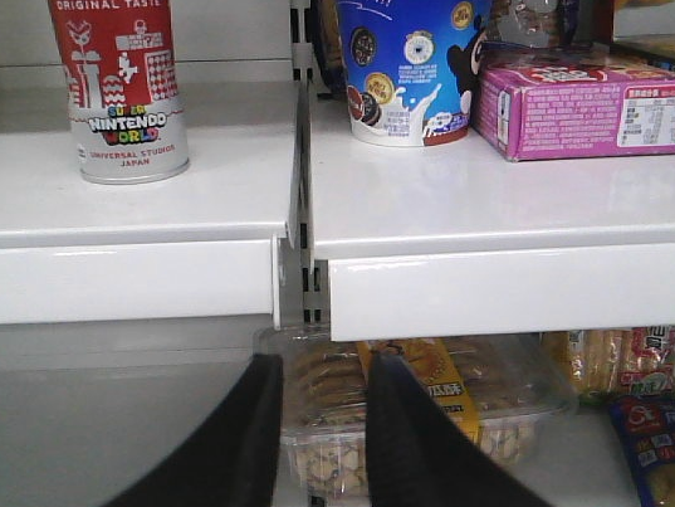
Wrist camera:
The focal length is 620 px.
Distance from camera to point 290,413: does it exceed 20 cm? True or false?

true

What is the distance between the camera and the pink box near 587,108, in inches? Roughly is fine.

Roughly 11 in.

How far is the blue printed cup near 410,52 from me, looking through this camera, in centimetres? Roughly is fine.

The blue printed cup near 410,52 sits about 31 cm away.

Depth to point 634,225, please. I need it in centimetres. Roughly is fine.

The depth is 23 cm.

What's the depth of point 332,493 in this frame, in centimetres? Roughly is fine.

About 49 cm.

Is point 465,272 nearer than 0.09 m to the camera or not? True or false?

false

